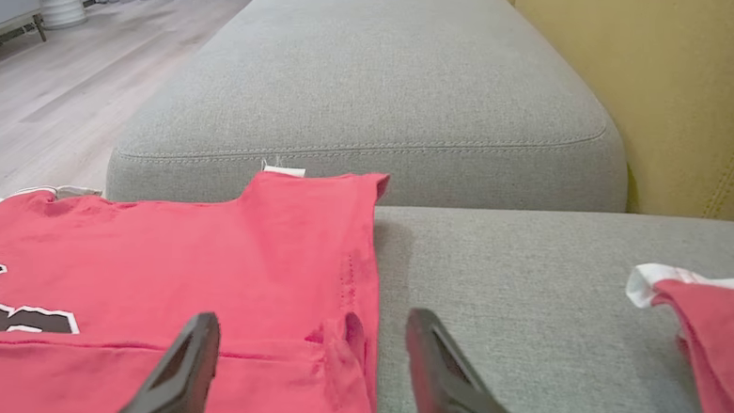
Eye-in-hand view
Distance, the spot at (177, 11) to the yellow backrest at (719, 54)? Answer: around 3.075 meters
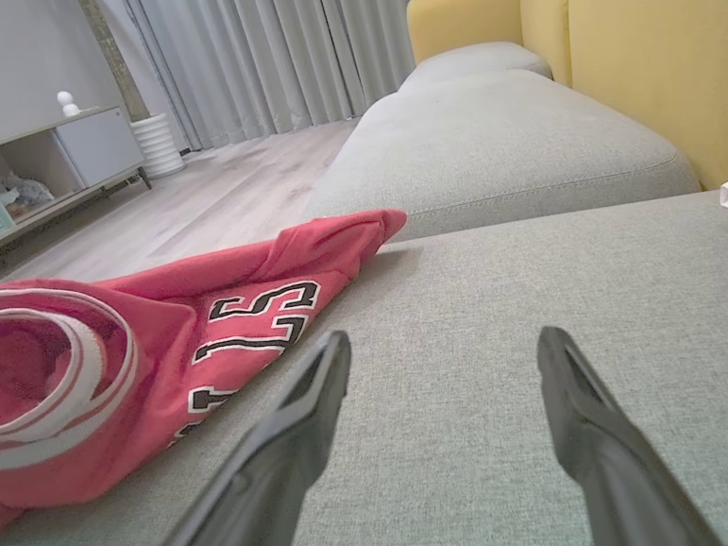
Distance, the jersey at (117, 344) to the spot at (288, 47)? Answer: around 3.732 meters
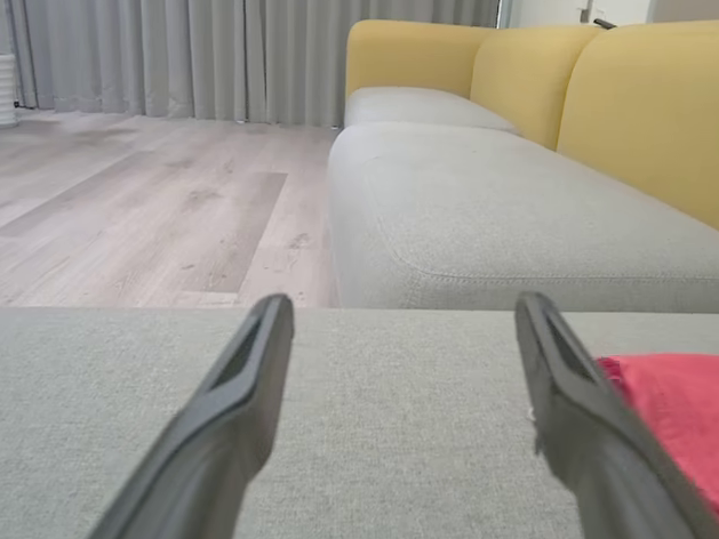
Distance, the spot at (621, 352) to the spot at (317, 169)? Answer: around 2.207 meters
